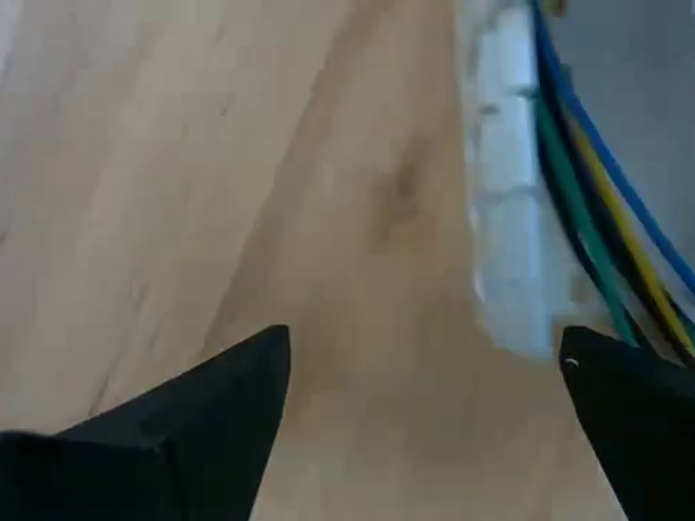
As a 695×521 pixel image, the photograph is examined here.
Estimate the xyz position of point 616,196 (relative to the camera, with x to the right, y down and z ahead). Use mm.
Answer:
(59, -14, 99)

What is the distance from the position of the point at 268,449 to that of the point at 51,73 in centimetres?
10.8

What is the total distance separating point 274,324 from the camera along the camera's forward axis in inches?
4.12

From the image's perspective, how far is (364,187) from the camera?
111 mm

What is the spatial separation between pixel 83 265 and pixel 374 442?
0.279 ft

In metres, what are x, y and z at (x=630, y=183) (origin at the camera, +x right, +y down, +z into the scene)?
(0.064, -0.017, 0.102)

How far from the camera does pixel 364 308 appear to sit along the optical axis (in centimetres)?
11.2

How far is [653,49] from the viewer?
4.02 inches

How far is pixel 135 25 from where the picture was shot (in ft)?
0.39

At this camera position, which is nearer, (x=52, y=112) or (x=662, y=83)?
(x=662, y=83)

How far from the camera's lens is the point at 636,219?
100 millimetres

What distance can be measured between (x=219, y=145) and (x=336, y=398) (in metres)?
0.07

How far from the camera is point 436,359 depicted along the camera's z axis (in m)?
0.11

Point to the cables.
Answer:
(598,246)

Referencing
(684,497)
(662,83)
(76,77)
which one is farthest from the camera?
(76,77)

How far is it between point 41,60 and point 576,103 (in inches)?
5.19

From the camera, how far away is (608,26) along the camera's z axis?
0.340 feet

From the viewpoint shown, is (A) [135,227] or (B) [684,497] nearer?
(B) [684,497]
